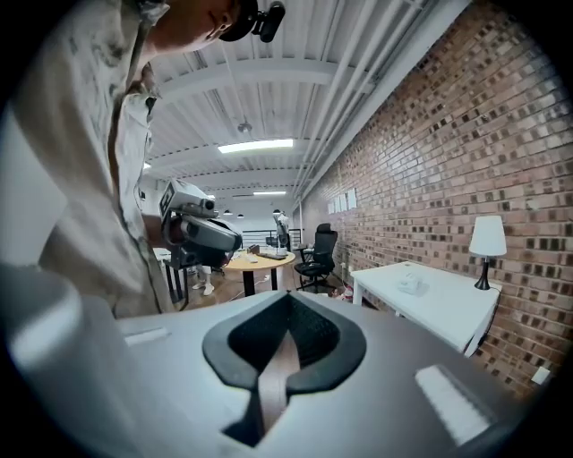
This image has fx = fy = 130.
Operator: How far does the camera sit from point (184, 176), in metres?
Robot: 3.81
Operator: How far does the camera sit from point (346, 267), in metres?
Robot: 2.13
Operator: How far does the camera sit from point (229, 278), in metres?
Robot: 2.60
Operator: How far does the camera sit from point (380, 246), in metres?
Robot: 1.30
